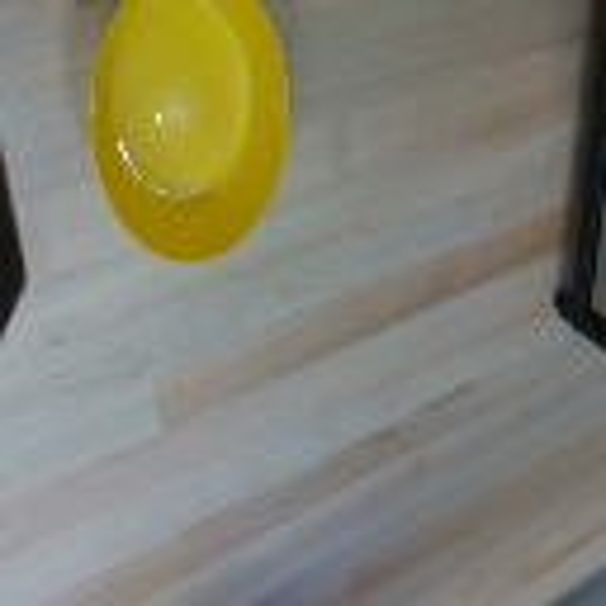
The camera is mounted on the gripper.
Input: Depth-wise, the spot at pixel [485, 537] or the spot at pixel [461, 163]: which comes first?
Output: the spot at pixel [461, 163]
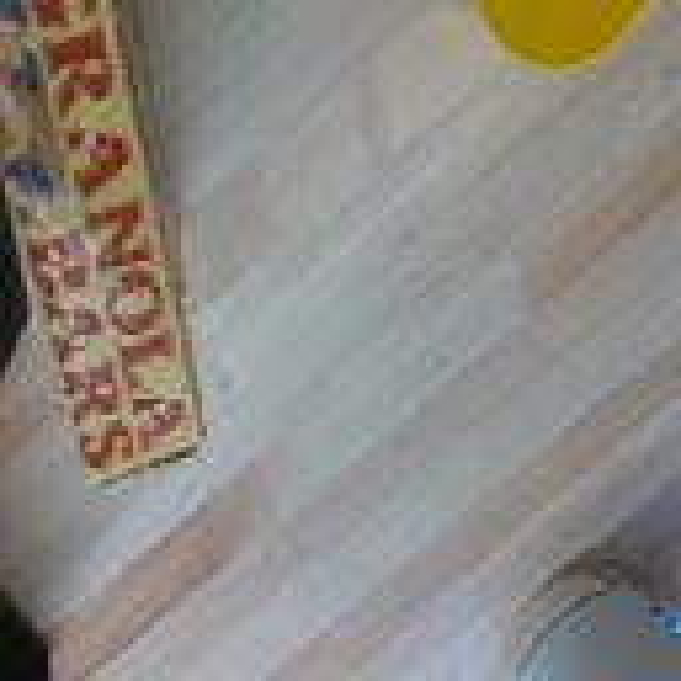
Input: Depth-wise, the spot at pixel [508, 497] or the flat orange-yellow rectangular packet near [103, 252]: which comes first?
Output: the flat orange-yellow rectangular packet near [103, 252]
